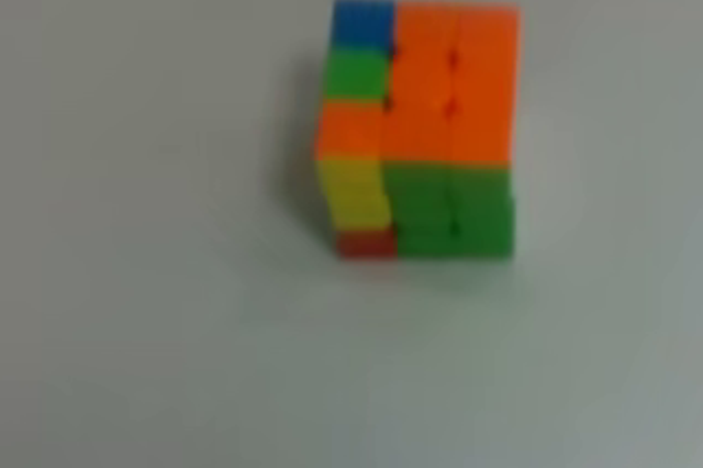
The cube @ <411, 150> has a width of 5 centimetres.
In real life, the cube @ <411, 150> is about 7 centimetres long.
